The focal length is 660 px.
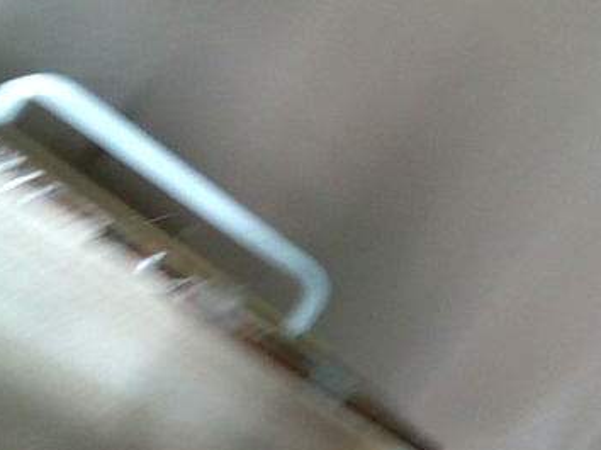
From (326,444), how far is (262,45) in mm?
259

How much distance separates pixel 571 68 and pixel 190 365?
0.361 meters

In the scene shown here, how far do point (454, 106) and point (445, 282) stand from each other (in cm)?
13.1

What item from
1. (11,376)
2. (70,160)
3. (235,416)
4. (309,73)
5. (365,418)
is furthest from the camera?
(309,73)

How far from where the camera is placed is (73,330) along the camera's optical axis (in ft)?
1.065

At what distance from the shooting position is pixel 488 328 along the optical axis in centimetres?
51.4

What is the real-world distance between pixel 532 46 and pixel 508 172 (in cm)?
9.2

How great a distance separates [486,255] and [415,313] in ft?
0.235

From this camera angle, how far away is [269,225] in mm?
464

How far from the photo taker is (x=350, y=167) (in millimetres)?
473

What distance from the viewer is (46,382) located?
323mm

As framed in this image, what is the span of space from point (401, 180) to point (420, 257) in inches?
2.34

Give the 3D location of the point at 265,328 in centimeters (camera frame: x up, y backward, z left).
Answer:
(-4.7, -29.4, 1.5)

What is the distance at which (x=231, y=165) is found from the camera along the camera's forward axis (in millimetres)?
453

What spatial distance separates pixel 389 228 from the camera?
485 millimetres

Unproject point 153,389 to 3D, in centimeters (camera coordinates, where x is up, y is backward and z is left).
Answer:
(-8.6, -33.7, 7.6)

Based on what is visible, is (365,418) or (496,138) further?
(496,138)

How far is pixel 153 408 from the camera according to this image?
338mm

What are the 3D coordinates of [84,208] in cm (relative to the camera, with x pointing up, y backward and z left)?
(0.7, -27.8, 9.0)

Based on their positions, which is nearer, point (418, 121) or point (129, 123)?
point (129, 123)

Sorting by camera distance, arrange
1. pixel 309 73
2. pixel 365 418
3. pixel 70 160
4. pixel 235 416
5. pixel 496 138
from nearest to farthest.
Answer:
pixel 365 418 → pixel 235 416 → pixel 70 160 → pixel 309 73 → pixel 496 138

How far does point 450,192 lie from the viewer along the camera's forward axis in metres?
0.493

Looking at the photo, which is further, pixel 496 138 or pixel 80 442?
pixel 496 138
